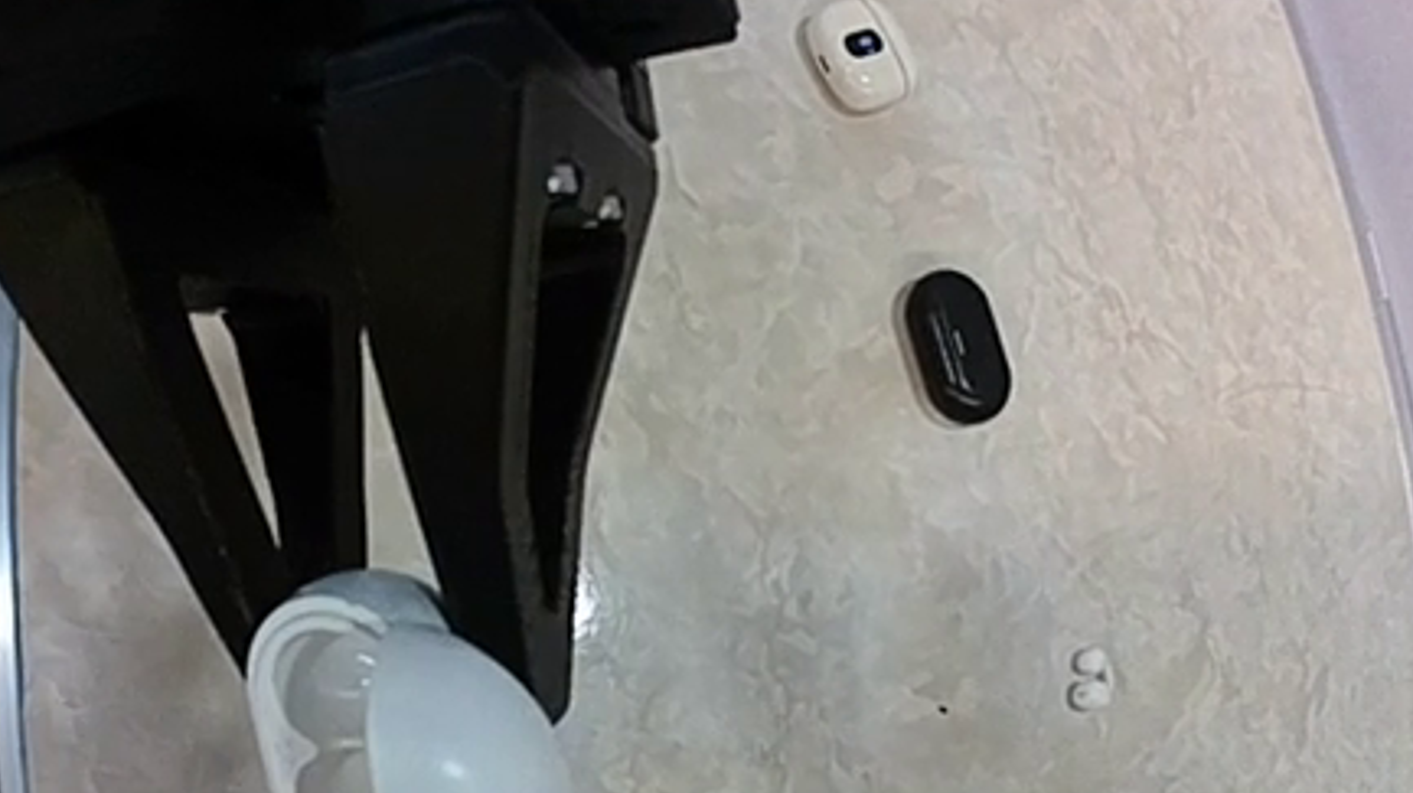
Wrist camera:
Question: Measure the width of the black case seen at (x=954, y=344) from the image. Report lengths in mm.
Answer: 43 mm

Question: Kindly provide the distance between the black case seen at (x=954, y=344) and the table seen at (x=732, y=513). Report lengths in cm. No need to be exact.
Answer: 12 cm

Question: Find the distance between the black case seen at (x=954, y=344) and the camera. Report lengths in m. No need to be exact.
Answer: 0.45 m

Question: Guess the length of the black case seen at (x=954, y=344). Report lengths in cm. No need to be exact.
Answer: 7 cm

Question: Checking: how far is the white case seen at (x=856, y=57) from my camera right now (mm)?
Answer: 480 mm

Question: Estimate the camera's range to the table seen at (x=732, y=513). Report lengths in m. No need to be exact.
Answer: 0.43 m

